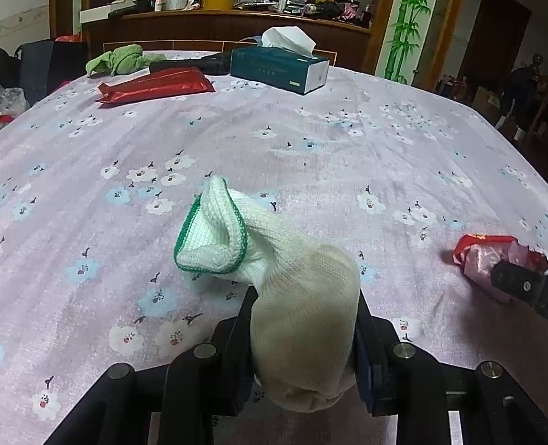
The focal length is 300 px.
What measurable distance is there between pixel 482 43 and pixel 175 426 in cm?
518.5

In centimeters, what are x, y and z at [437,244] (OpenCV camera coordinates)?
(12.8, 1.8, 20.6)

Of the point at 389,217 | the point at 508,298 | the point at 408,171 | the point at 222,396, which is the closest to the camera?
the point at 222,396

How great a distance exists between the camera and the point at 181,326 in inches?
5.67

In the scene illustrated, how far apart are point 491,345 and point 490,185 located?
240mm

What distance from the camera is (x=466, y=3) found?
2.75m

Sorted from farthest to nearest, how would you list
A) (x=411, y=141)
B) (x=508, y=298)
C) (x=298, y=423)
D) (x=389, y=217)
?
(x=411, y=141) → (x=389, y=217) → (x=508, y=298) → (x=298, y=423)

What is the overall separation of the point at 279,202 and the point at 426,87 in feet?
3.51

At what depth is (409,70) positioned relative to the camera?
101.2 centimetres

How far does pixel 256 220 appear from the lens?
10.1 cm

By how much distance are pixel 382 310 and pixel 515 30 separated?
5.39 meters

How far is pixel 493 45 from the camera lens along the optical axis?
9.772 ft

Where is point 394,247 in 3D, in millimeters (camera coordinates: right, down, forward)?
(87, 18, 201)

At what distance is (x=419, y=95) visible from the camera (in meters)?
0.55

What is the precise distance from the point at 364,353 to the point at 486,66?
518.7 cm

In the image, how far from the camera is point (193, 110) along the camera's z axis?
0.34 metres

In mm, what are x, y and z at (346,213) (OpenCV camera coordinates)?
(56, -7, 223)

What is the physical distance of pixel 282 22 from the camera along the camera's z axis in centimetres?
82.2

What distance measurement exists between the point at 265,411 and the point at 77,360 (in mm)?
102

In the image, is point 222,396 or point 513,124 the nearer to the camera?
point 222,396

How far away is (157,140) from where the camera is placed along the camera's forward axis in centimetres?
28.1

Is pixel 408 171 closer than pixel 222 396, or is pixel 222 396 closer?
pixel 222 396

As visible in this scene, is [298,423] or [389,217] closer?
[298,423]
